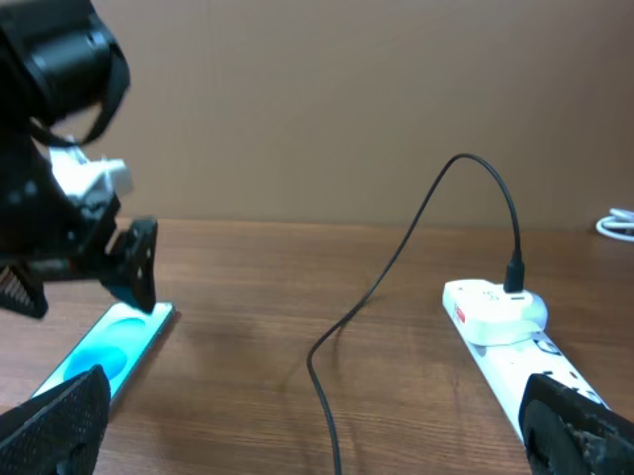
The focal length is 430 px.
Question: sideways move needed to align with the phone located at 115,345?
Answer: Left: 7.2 in.

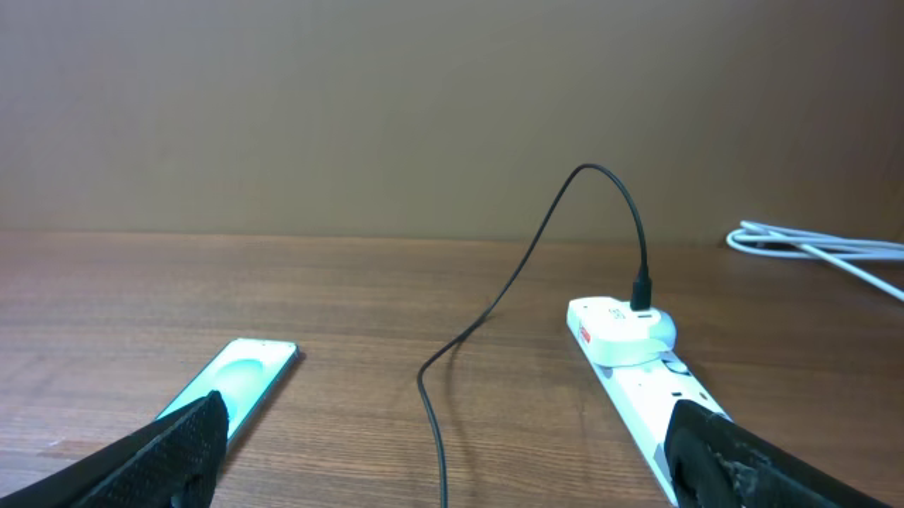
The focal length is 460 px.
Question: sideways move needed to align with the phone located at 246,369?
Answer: Left: 6.8 in.

